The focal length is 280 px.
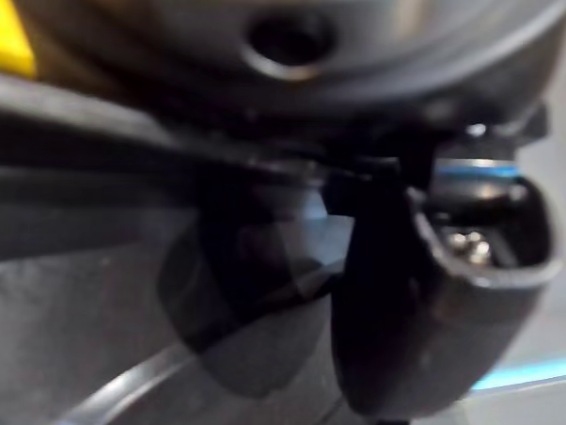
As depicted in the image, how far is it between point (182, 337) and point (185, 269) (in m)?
0.018

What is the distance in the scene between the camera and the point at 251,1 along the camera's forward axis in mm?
42

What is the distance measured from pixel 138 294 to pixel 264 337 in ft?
0.130

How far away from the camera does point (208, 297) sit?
0.077m

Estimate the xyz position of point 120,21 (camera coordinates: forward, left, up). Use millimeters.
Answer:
(44, 24, 29)

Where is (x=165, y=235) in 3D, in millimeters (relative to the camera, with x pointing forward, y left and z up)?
(69, 28, -6)

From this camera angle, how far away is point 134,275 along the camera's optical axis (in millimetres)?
65

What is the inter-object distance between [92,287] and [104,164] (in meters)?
0.027

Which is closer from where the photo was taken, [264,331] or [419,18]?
[419,18]

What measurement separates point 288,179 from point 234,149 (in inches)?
0.59

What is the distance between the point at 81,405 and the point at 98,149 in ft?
0.162

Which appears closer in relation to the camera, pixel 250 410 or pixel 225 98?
pixel 225 98

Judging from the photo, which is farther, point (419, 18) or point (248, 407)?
point (248, 407)

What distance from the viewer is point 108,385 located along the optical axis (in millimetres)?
61

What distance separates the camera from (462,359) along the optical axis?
5.1 cm

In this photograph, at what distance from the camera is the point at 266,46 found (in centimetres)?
4.6

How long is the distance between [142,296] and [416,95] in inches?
2.81

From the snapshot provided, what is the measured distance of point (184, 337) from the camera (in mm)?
74

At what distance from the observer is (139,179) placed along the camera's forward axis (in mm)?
58

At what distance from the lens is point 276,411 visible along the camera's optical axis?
0.291 feet

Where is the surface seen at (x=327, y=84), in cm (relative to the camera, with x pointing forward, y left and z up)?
(5.0, -0.8, 2.2)
